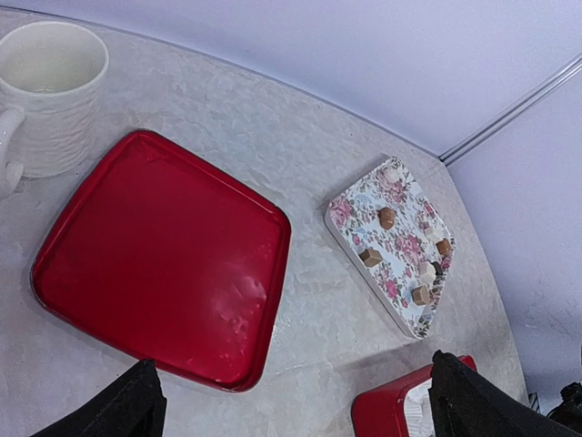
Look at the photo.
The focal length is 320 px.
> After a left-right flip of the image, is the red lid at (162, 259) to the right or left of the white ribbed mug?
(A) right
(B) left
B
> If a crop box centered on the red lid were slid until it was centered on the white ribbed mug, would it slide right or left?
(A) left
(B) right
A
